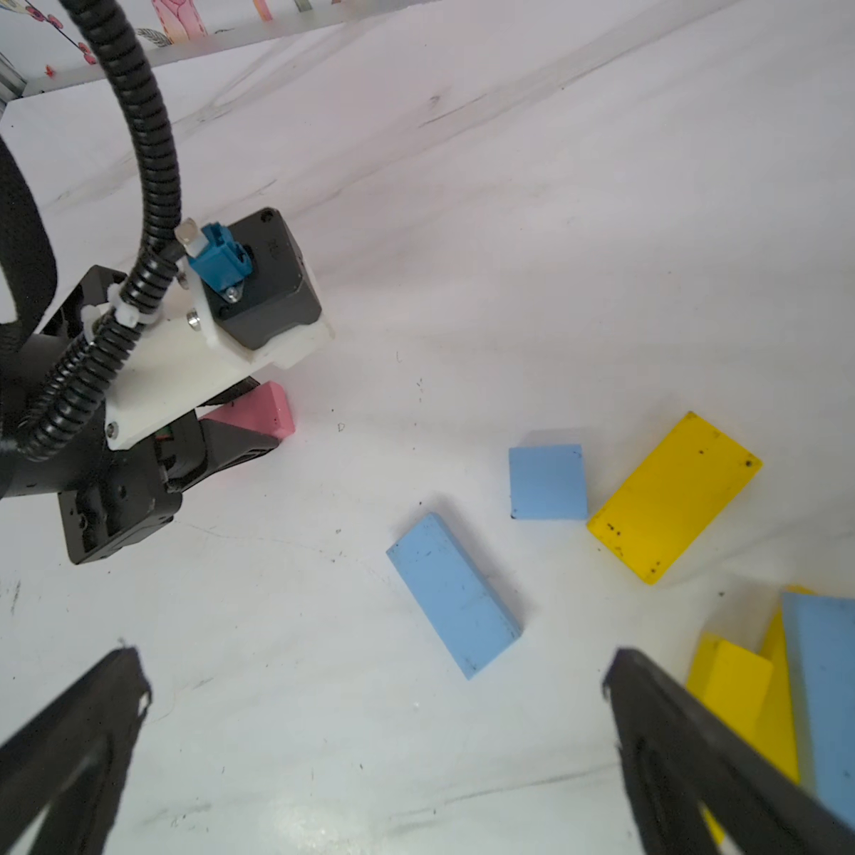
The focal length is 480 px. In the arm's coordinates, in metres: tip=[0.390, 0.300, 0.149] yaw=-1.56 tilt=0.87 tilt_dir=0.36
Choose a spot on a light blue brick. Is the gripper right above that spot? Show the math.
Light blue brick: at (454, 593)
Spot straight below the gripper: (479, 634)
Offset right in the image ≈ -0.010 m
Offset up in the image ≈ 0.016 m
Image right, in the arm's axes = (cos(yaw), sin(yaw)) = (cos(-1.56), sin(-1.56)) = (0.011, -1.000)
Image up, in the arm's axes = (-sin(yaw), cos(yaw)) = (1.000, 0.011)
Move = offset right × image right + offset up × image up = -0.010 × (0.011, -1.000) + 0.016 × (1.000, 0.011) = (0.016, 0.010) m
New position = tip + move = (0.390, 0.300) + (0.016, 0.010) = (0.406, 0.310) m
Distance to move = √(0.016² + 0.010²) = 0.019 m
Lined up (within 0.02 m)? 0.019 < 0.02, so yes
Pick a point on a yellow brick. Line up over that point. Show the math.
Yellow brick: at (672, 495)
Spot straight below the gripper: (479, 634)
Offset right in the image ≈ 0.079 m
Offset up in the image ≈ 0.050 m
Image right, in the arm's axes = (cos(yaw), sin(yaw)) = (cos(-1.56), sin(-1.56)) = (0.011, -1.000)
Image up, in the arm's axes = (-sin(yaw), cos(yaw)) = (1.000, 0.011)
Move = offset right × image right + offset up × image up = 0.079 × (0.011, -1.000) + 0.050 × (1.000, 0.011) = (0.051, -0.078) m
New position = tip + move = (0.390, 0.300) + (0.051, -0.078) = (0.441, 0.222) m
Distance to move = √(0.051² + (-0.078)²) = 0.093 m
Lined up already (within 0.02 m)? 0.093 ≥ 0.02, so no
